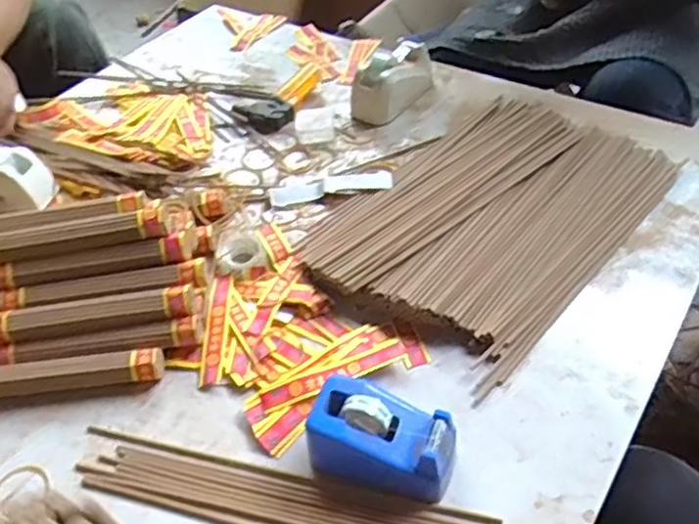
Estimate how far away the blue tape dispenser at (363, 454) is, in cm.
45.9
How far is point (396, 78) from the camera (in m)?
0.772
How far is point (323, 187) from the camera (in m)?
0.690
